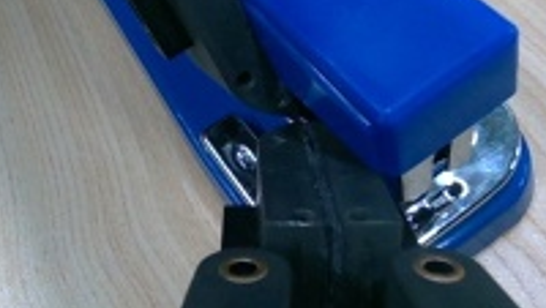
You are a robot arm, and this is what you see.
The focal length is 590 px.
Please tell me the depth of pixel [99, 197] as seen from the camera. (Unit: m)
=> 0.139 m.
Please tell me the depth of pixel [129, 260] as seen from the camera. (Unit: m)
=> 0.130 m.
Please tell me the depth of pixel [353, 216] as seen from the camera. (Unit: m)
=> 0.072 m.
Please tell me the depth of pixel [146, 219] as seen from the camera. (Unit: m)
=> 0.135 m.
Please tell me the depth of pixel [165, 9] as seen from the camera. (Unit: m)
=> 0.091 m.
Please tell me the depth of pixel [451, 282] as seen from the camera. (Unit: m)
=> 0.064 m.
